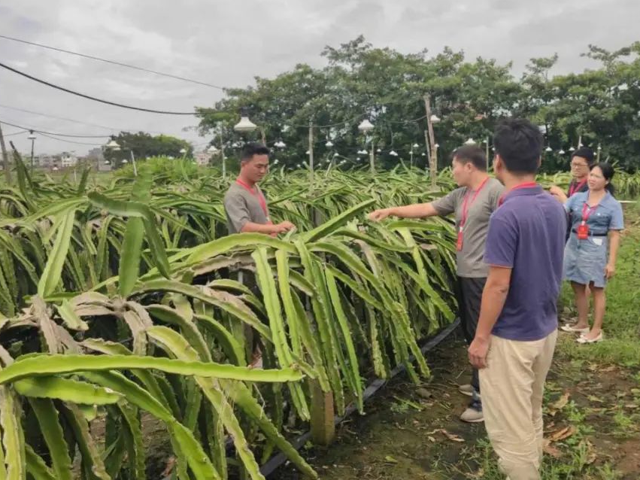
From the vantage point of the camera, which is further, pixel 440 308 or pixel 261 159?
pixel 261 159

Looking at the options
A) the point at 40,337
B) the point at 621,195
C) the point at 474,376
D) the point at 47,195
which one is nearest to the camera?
the point at 40,337

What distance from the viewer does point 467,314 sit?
2.80 m

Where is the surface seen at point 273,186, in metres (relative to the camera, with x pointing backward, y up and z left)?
(-6.55, 0.62, 0.54)

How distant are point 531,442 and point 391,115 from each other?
21.5 m

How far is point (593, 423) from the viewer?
2.67m

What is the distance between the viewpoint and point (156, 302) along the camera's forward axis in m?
1.63

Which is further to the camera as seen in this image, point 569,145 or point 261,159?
point 569,145

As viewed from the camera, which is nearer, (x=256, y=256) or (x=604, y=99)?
(x=256, y=256)

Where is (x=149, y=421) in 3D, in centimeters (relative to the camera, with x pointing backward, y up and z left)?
(-277, -90, 84)

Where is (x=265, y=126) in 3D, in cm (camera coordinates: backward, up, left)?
(-2383, 481, 230)

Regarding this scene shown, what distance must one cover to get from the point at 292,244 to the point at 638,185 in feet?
45.5

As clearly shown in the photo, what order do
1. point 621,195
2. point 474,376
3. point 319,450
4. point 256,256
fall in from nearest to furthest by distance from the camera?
point 256,256, point 319,450, point 474,376, point 621,195

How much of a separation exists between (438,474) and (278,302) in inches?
43.2

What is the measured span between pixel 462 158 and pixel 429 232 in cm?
51

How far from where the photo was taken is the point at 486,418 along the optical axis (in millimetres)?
2022

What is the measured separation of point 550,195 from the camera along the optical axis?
201 cm

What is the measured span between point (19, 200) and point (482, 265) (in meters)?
3.09

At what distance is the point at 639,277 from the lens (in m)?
5.53

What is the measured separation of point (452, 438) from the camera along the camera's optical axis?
8.37 ft

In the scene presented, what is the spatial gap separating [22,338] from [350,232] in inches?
52.8

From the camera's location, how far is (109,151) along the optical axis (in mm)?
34440

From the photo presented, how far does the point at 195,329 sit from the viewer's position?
1448 mm
